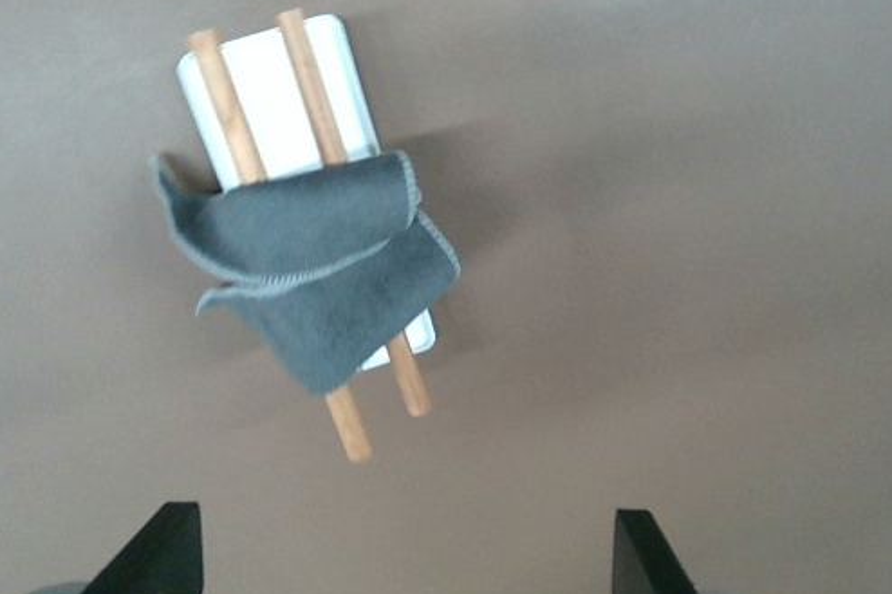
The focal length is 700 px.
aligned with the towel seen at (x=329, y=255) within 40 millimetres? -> nope
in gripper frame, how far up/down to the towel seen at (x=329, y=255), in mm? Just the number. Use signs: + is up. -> 57
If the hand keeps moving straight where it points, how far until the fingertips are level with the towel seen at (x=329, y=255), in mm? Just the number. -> 208
